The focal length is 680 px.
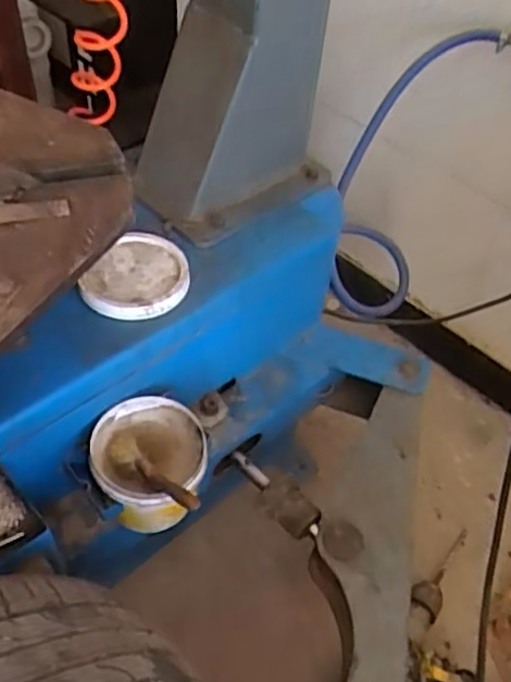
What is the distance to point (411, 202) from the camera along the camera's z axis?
1149 millimetres

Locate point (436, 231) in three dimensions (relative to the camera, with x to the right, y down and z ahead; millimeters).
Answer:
(314, -190, 1185)

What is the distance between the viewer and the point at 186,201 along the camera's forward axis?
874 mm

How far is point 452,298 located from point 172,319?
0.685 m

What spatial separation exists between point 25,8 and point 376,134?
1028 mm

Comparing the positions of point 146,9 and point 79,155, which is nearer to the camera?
point 79,155

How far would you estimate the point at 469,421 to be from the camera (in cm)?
133.2

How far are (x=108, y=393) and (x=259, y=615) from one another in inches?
20.17

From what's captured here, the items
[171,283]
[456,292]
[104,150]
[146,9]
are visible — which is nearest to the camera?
[104,150]

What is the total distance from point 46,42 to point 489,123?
1204mm

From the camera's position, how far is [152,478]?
27.50 inches

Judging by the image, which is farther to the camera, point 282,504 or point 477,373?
point 477,373

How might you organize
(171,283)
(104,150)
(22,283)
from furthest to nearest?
(171,283), (104,150), (22,283)

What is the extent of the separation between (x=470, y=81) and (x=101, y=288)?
626 mm

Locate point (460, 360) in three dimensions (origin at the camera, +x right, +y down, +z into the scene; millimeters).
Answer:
(407, 39, 1346)

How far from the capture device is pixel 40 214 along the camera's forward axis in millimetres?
570

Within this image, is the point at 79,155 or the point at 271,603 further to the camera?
the point at 271,603

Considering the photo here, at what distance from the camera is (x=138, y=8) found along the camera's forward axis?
1.022m

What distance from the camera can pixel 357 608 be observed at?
746 millimetres

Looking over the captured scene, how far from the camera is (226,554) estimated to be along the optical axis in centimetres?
108.3

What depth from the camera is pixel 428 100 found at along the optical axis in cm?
103.1

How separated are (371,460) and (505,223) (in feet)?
1.683

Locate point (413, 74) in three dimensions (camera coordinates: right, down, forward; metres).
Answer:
(0.234, -0.394, 1.022)
